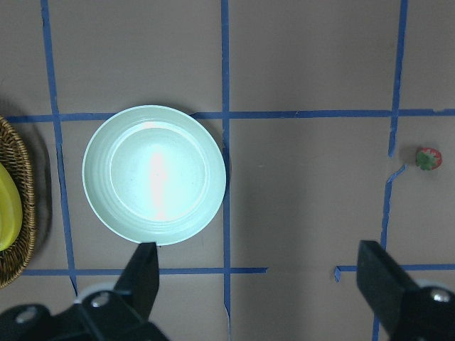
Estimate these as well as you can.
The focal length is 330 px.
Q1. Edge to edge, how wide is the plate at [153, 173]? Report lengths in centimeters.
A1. 19.8cm

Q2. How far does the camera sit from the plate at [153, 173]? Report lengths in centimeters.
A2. 47.6cm

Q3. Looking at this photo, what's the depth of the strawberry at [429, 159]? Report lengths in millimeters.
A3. 456mm

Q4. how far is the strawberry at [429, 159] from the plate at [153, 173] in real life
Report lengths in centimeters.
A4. 38.3cm

